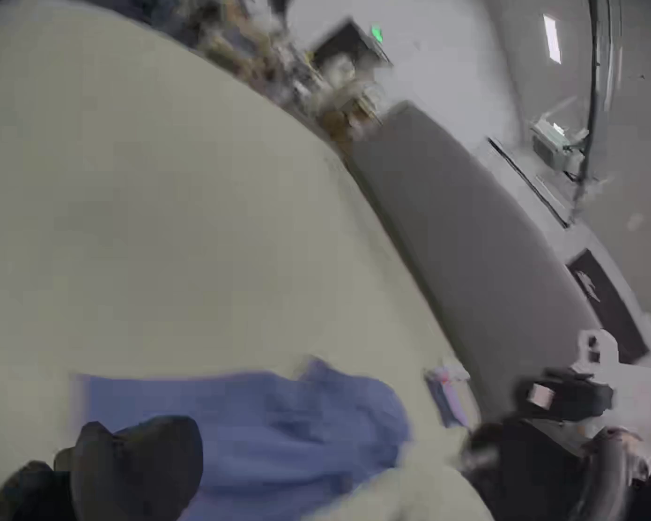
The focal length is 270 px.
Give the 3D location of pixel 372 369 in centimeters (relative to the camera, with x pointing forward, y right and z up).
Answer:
(42.8, 7.9, -18.9)

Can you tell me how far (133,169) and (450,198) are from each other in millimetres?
1050

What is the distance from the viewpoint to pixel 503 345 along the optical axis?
28.99 inches

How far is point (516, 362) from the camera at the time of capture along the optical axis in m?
0.686

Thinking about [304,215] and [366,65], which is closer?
[304,215]

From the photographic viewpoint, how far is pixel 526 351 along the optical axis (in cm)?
67.5

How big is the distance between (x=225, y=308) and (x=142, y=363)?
12.1 cm

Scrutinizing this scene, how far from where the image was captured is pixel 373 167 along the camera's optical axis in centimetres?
133.9

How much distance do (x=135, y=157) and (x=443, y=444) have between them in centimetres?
77.0

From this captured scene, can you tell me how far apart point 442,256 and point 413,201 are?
0.969ft

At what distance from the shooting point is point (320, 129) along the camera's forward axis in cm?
526.6

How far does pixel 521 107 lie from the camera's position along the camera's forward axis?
669.1 centimetres

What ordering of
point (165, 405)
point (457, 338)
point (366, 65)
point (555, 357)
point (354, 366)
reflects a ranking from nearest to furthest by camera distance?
point (165, 405)
point (354, 366)
point (555, 357)
point (457, 338)
point (366, 65)

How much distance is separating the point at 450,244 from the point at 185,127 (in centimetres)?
93.8

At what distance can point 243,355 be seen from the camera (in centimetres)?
27.1

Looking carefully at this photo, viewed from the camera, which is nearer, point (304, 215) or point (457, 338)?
point (304, 215)

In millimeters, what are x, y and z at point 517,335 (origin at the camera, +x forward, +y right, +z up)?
(712, 642, -238)

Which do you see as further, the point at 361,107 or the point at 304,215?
the point at 361,107

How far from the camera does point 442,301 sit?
0.930 metres

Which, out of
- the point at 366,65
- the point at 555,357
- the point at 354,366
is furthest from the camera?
the point at 366,65

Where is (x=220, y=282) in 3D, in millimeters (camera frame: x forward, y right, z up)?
(314, -130, -25)

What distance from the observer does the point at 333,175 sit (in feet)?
3.484

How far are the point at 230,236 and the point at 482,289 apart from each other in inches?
33.34
